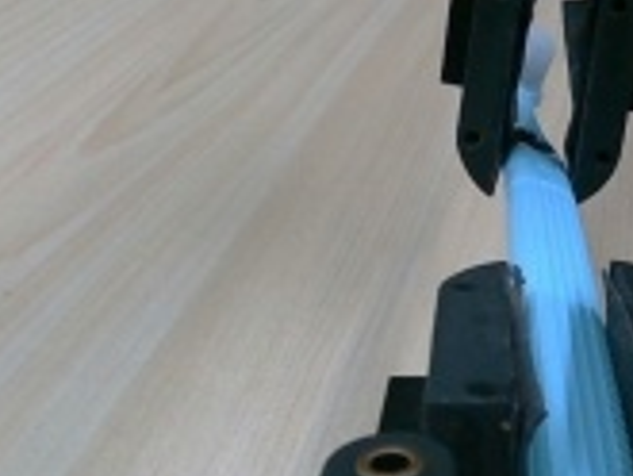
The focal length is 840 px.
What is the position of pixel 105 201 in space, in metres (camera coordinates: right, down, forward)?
(-0.062, -0.011, 0.273)

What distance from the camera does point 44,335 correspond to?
225mm

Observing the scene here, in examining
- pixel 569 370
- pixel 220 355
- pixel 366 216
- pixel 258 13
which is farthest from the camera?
pixel 258 13

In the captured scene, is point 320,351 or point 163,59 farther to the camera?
point 163,59

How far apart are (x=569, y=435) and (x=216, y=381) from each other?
139 mm

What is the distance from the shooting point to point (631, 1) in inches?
5.62

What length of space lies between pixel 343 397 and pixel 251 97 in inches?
6.23

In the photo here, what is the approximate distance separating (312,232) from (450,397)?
0.184 meters

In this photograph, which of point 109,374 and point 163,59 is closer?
point 109,374

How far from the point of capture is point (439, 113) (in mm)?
312

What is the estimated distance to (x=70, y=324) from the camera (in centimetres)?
22.8

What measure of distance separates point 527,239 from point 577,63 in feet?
0.177

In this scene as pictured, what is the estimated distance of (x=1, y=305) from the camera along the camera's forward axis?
23.6 centimetres

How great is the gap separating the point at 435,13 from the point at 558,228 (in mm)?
291

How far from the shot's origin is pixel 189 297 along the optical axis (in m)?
0.233

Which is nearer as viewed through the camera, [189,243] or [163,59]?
[189,243]

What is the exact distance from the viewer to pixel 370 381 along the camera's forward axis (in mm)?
203

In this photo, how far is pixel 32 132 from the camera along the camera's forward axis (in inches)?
12.18

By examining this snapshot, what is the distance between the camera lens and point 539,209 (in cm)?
12.9

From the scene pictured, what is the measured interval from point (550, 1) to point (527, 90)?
219mm

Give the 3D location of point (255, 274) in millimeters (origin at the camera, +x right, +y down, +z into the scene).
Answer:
(-16, 10, 240)

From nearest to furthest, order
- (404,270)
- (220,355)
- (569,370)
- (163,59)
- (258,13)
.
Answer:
(569,370)
(220,355)
(404,270)
(163,59)
(258,13)

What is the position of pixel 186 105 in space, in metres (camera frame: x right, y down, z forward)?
(-0.045, -0.048, 0.322)
